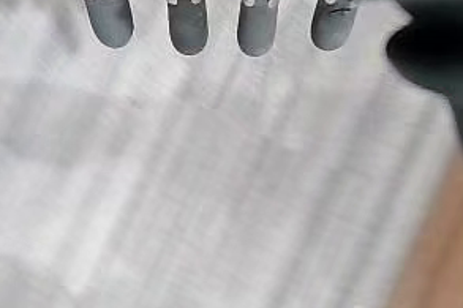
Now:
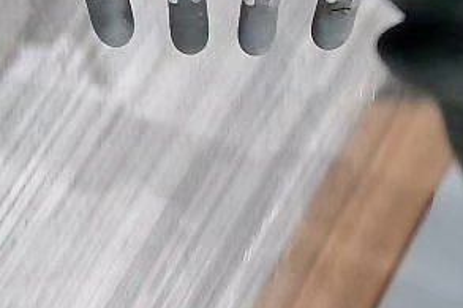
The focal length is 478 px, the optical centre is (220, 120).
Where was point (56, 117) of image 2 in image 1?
[214, 165]
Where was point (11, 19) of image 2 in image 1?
[172, 88]
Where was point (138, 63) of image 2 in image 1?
[276, 108]
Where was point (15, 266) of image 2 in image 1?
[195, 294]
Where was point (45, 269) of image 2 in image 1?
[219, 293]
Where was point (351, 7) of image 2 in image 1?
on the gripper
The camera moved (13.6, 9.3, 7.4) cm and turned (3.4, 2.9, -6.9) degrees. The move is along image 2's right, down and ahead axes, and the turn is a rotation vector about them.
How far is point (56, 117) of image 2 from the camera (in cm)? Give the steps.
Same point in image 1: (214, 165)
Lens distortion: small
Corrected for the turn = (214, 165) rotated by (-3.4, -2.9, 6.9) degrees = (183, 191)
Parallax in x = 183 - 56 = 127 px
Pixels from centre = 183 - 220 = -37 px
Depth = (focal length × move right - pixels from centre × move ahead) / parallax = (478 × 13.6 - (-37) × 7.4) / 127 = (6500.8 - (-273.8)) / 127 = 6774.6 / 127 = 53.3 cm
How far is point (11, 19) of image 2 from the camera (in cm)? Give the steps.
Same point in image 1: (172, 88)
Lens distortion: small
Corrected for the turn = (172, 88) rotated by (-3.4, -2.9, 6.9) degrees = (150, 109)
Parallax in x = 150 - 11 = 139 px
Pixels from centre = 150 - 220 = -70 px
Depth = (focal length × move right - pixels from centre × move ahead) / parallax = (478 × 13.6 - (-70) × 7.4) / 139 = (6500.8 - (-518)) / 139 = 7018.8 / 139 = 50.5 cm
